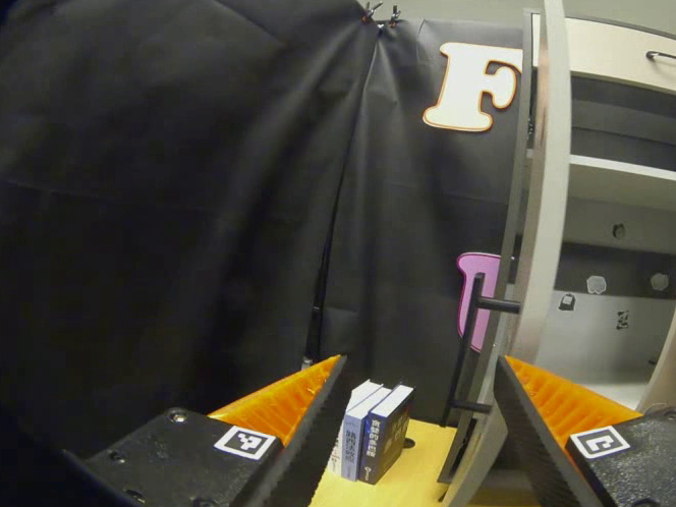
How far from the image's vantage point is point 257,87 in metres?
0.49

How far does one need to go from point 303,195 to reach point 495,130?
0.47m

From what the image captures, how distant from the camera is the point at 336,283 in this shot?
30.16 inches

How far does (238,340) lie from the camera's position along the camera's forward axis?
59.7 centimetres

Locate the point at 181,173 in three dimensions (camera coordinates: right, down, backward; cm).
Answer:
(-24.1, -12.3, -43.5)

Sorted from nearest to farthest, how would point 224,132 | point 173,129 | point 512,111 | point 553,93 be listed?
point 553,93, point 173,129, point 224,132, point 512,111

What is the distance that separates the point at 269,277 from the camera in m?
0.64

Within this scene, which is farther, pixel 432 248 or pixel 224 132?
pixel 432 248

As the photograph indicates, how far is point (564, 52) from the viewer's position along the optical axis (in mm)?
134

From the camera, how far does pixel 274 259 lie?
0.64m

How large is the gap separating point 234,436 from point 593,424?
0.11 m

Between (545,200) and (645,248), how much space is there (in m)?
0.61

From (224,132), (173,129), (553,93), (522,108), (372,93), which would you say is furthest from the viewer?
(372,93)

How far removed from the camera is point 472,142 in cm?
67.1

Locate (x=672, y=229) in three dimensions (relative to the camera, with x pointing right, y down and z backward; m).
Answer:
(0.704, -0.032, -0.419)

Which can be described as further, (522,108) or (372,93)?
(372,93)

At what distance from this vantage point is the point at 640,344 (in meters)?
0.45

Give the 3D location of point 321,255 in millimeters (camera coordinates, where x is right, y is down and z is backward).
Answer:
(-37, 4, -713)

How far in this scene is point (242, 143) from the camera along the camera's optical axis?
0.51 m

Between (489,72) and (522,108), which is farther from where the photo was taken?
(489,72)

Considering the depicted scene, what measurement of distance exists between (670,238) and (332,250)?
78.7 cm

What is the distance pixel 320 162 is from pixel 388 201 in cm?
20.2

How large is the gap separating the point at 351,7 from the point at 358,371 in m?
1.09
